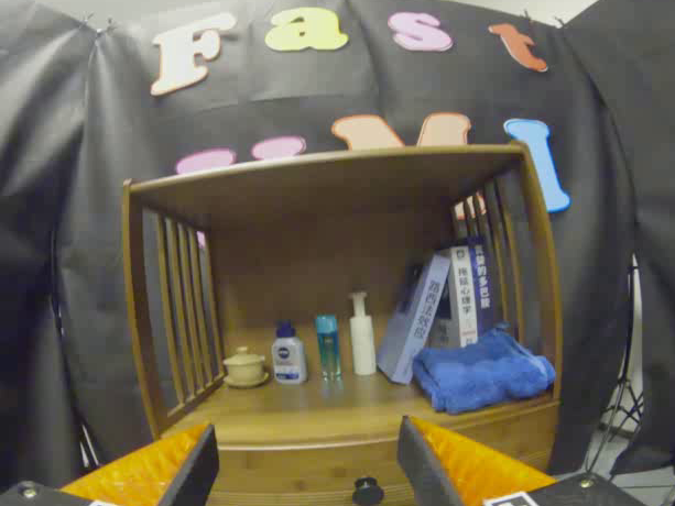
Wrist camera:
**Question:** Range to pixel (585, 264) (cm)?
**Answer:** 83.8 cm

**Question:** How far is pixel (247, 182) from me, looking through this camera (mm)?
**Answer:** 487 mm

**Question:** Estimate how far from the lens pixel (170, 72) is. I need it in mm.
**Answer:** 819 mm

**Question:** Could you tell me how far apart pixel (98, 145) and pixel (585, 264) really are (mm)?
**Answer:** 1340 mm

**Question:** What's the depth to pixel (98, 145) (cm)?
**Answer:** 73.6 cm

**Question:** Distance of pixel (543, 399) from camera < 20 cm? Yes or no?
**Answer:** No

